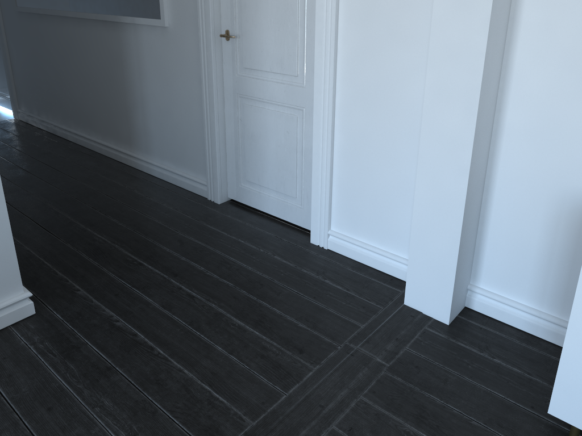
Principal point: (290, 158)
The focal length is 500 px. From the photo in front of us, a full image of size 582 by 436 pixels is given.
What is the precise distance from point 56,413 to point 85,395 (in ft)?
0.35

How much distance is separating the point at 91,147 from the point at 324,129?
8.77ft

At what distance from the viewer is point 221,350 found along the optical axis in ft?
6.81

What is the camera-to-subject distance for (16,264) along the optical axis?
2.19m

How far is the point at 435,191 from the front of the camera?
2.10 m

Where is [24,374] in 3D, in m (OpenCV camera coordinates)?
(-1.03, 0.84, 1.94)

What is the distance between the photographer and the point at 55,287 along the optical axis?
248 cm

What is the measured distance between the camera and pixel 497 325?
2236mm

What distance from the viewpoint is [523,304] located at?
7.17 ft

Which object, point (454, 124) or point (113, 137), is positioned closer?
point (454, 124)

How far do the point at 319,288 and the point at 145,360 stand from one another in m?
0.89

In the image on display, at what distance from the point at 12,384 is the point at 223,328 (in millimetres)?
822

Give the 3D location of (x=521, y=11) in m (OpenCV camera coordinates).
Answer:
(0.87, -0.56, 1.90)

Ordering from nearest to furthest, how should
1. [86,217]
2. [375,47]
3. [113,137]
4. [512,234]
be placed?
[512,234] < [375,47] < [86,217] < [113,137]

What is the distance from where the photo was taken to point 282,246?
2.88m

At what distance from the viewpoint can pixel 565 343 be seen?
1.54 metres

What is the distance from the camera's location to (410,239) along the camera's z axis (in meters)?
2.49

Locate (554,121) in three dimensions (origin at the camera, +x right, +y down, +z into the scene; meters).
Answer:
(1.01, -0.14, 1.92)

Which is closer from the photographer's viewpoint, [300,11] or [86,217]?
[300,11]

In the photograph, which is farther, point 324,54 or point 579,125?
point 324,54

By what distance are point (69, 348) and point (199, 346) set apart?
0.53 meters

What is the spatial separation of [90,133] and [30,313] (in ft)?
8.06

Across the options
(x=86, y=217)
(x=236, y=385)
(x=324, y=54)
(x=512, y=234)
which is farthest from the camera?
(x=86, y=217)
